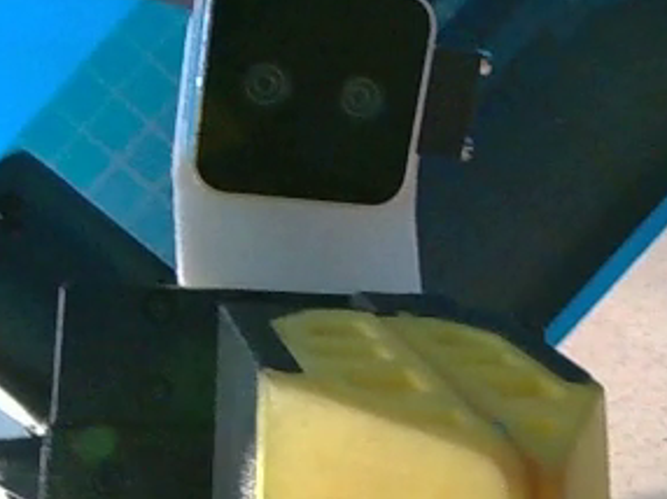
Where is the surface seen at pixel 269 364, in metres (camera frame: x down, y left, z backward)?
(0.015, 0.008, -0.121)

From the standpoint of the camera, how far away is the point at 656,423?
50.3cm

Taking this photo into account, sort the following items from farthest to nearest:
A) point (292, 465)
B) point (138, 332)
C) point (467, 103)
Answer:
1. point (467, 103)
2. point (138, 332)
3. point (292, 465)

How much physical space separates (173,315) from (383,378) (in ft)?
0.18

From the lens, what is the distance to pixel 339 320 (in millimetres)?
146

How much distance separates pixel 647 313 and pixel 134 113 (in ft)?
1.33

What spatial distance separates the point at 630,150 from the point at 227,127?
63.6 cm

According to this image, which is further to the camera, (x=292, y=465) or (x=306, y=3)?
(x=306, y=3)

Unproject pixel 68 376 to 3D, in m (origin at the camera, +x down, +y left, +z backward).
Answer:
(0.021, 0.044, -0.159)

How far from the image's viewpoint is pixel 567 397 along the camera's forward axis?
0.405 ft

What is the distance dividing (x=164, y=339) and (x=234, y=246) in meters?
0.02

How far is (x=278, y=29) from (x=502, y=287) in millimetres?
612

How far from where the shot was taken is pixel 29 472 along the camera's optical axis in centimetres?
28.6

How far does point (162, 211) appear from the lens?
717 millimetres

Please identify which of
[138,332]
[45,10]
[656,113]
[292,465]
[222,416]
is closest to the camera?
[292,465]

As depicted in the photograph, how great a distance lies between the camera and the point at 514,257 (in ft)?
2.47

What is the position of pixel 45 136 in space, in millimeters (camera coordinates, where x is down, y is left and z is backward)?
(-85, 214, -708)

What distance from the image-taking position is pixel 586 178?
0.74 metres

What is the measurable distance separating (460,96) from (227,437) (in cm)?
8.6

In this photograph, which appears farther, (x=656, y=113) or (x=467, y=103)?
(x=656, y=113)

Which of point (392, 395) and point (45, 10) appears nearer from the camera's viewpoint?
point (392, 395)

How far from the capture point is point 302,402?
11.1 cm

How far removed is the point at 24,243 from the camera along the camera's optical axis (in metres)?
0.23
